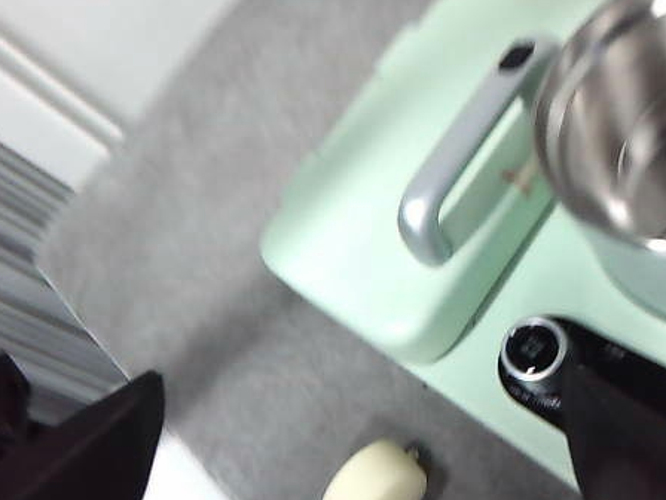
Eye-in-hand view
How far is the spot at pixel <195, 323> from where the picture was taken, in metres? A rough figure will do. The depth is 0.60 metres.
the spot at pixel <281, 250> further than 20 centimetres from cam Yep
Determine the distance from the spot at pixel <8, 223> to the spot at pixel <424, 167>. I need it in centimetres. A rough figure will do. Approximately 130 centimetres.
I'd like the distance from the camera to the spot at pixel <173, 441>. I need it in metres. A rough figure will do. That's 0.54 metres.
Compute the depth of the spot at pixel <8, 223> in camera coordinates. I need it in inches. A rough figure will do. The camera is 56 inches from the spot at pixel <8, 223>.
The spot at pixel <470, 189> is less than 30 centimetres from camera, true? Nope
